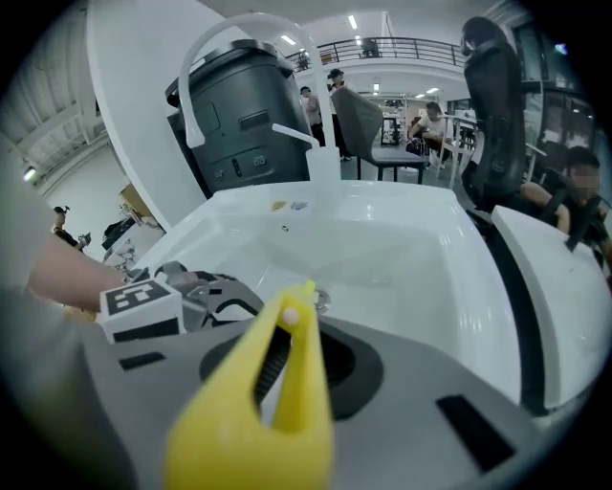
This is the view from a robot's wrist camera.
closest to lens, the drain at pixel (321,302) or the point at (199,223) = the drain at pixel (321,302)
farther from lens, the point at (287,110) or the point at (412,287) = the point at (287,110)
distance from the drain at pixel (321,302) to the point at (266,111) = 65.7 centimeters
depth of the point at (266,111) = 41.5 centimeters
